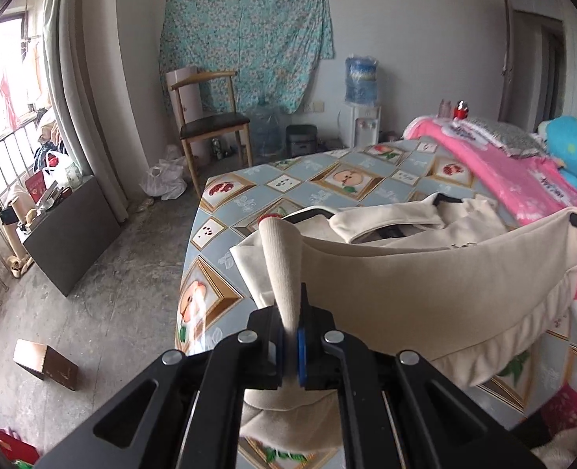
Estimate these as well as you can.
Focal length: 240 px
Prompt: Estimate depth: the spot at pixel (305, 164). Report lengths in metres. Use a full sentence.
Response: From the lens, the spot at pixel (305, 164) is about 0.611 m away.

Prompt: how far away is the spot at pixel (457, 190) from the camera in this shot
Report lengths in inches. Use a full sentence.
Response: The spot at pixel (457, 190) is at a depth of 18.3 in.

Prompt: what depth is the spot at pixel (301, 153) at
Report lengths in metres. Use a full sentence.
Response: From where the picture was taken, the spot at pixel (301, 153) is about 1.733 m away.

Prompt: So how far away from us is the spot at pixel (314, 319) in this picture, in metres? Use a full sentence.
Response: Measured from the camera, the spot at pixel (314, 319) is 0.090 m away.

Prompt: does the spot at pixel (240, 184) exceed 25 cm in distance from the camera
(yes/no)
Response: yes

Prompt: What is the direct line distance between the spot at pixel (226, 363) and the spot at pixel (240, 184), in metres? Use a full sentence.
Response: The straight-line distance between the spot at pixel (226, 363) and the spot at pixel (240, 184) is 0.528 m.

